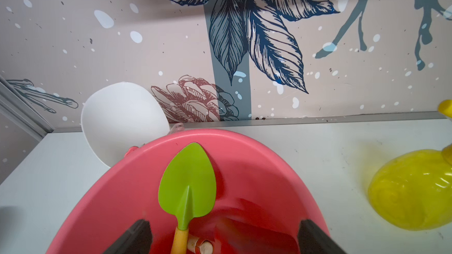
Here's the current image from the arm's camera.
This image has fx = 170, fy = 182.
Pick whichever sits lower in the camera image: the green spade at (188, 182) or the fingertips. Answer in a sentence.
The fingertips are lower in the camera image.
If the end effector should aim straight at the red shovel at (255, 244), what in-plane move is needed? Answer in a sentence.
Move 2.8 cm to the right and 7.8 cm down to align with the red shovel at (255, 244).
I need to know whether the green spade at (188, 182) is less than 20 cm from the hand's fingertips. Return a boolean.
true
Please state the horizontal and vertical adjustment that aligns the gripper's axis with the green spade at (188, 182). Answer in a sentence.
To center the green spade at (188, 182) on the tool axis, the gripper moves 4.7 cm to the left and 6.7 cm down.
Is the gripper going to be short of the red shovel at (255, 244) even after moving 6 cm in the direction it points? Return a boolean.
false
